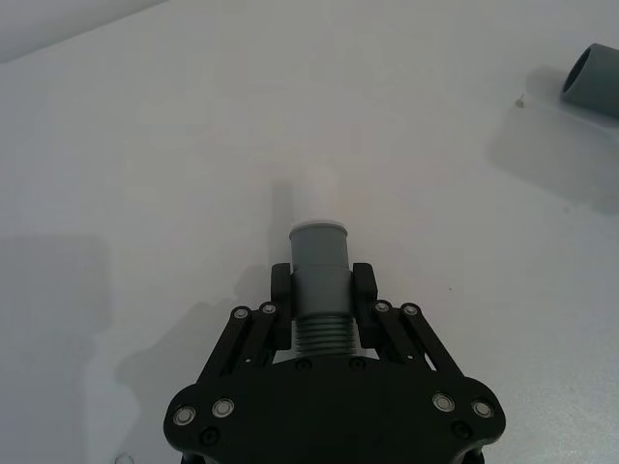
Relative to the camera, the spot at pixel (398,140) sits at a depth of 22 centimetres.
The real-world distance between the spot at pixel (359,74) and the spot at pixel (390,276) is approximately 13 centimetres.
The spot at pixel (310,110) is at a depth of 23 centimetres.
A string stretched from the spot at pixel (310,110) to the spot at pixel (326,139) would measure 2 centimetres.
